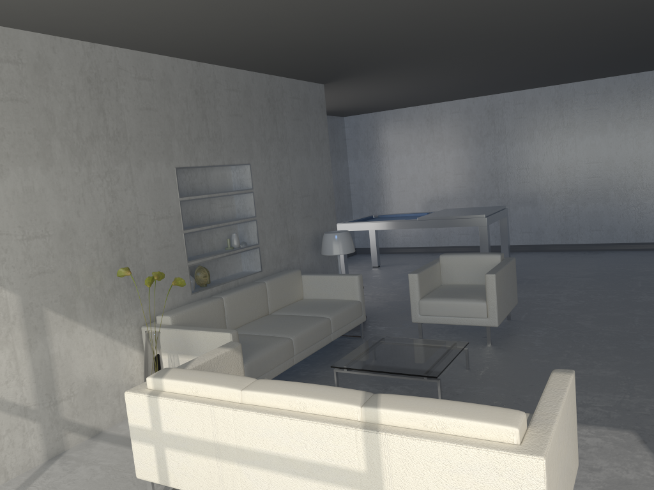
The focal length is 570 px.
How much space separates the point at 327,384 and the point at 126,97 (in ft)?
8.09

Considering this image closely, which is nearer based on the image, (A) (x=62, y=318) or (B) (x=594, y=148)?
(A) (x=62, y=318)

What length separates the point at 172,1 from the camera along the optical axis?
9.88 feet

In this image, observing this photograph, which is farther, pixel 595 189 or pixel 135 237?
pixel 595 189

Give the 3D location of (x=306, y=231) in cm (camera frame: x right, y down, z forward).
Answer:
(-22, -14, 589)

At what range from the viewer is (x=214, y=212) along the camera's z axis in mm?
4973

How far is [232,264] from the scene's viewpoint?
204 inches

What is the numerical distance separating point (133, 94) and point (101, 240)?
107cm

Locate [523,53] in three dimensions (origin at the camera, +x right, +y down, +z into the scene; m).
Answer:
(1.91, -1.87, 5.51)

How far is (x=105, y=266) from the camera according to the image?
147 inches

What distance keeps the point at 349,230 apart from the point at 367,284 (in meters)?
0.79

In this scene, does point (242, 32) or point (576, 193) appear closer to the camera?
point (242, 32)

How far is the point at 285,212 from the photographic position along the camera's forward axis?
555 cm

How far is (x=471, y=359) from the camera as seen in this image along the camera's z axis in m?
4.36

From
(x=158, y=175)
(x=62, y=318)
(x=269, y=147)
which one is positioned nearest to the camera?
(x=62, y=318)

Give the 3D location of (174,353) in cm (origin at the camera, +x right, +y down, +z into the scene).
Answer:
(-102, 73, 380)

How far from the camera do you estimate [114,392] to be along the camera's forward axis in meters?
3.76

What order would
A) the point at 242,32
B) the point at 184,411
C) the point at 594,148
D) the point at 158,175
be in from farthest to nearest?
the point at 594,148 > the point at 158,175 > the point at 242,32 > the point at 184,411

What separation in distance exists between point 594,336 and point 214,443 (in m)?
3.45

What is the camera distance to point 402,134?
31.8 feet

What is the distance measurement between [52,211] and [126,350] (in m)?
1.07

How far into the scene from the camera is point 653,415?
3.19 m

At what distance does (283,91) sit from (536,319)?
3.25 metres
